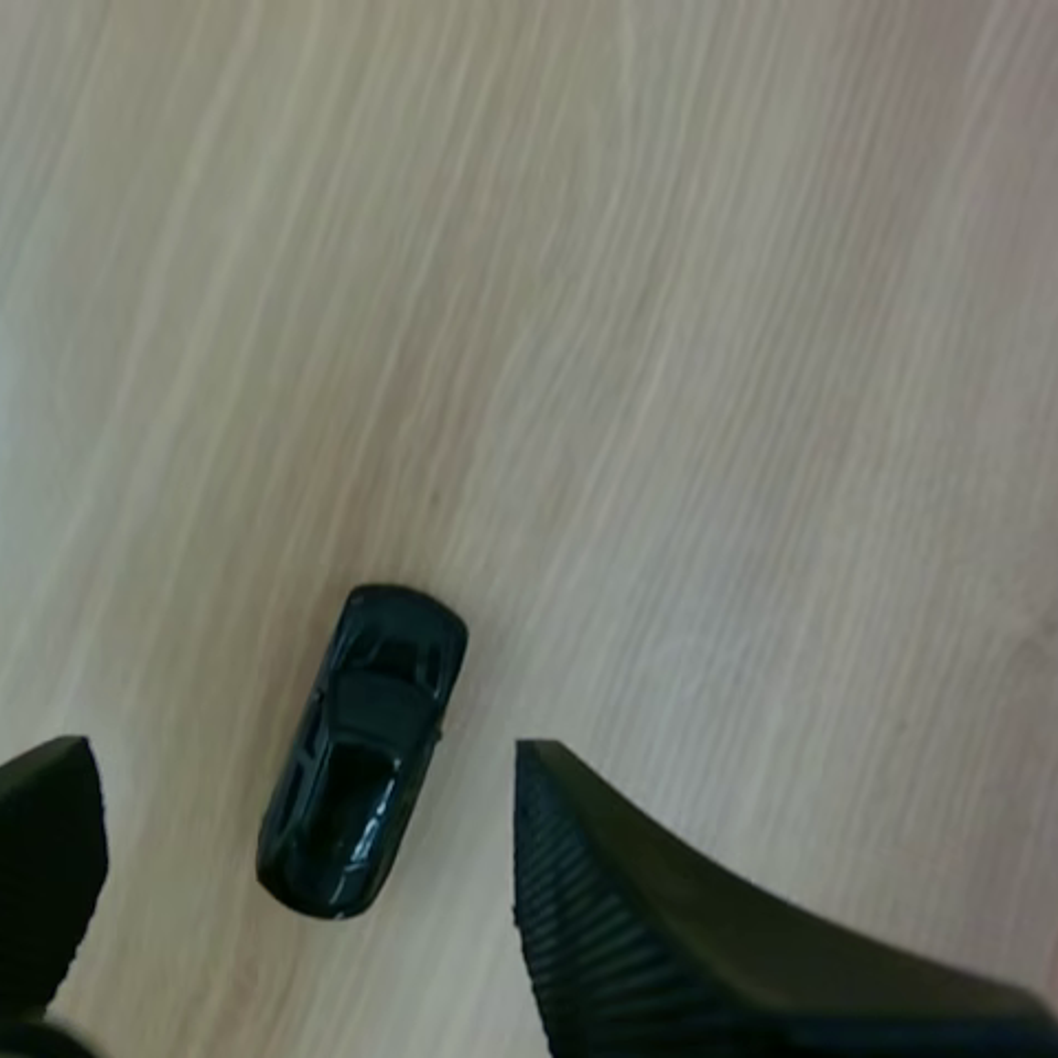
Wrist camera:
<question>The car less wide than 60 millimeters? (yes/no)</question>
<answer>yes</answer>
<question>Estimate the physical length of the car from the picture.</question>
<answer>Based on the photo, the length of the car is estimated at 69 millimeters.</answer>
